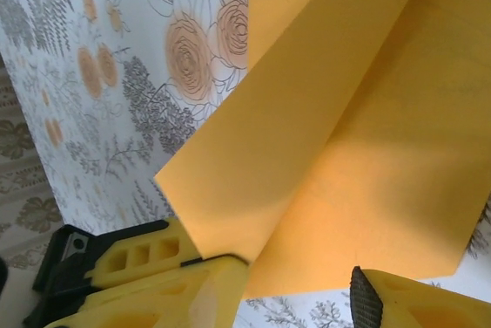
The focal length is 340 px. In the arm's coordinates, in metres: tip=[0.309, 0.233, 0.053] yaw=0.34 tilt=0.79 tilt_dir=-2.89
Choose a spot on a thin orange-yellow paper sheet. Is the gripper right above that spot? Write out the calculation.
Thin orange-yellow paper sheet: pixel (389, 200)
Where the gripper would land: (364, 226)
Error right in the image ≈ 0.008 m
Error up in the image ≈ 0.014 m
Image right, in the arm's axes = (cos(yaw), sin(yaw)) = (cos(0.34), sin(0.34)) = (0.943, 0.333)
Image up, in the arm's axes = (-sin(yaw), cos(yaw)) = (-0.333, 0.943)
Move = error right * image right + error up * image up = 0.008 * (0.943, 0.333) + 0.014 * (-0.333, 0.943) = (0.003, 0.016) m
Target = tip + move = (0.309, 0.233) + (0.003, 0.016) = (0.312, 0.249) m
Length of the move = sqrt(0.003^2 + 0.016^2) = 0.016 m
Lined up (within 0.02 m)? 0.016 < 0.02, so yes
